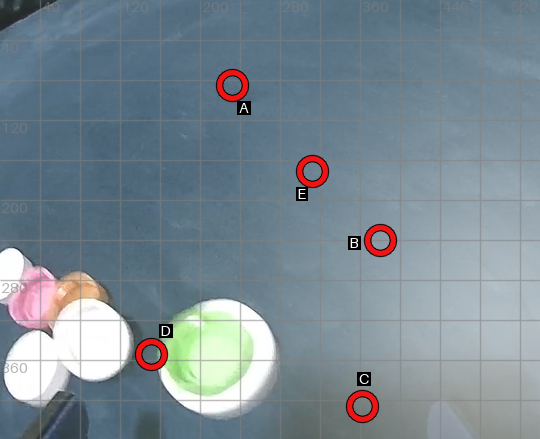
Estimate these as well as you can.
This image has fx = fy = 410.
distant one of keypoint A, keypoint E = Keypoint A.
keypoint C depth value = 12cm.
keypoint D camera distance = 15cm.
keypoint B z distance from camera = 15cm.
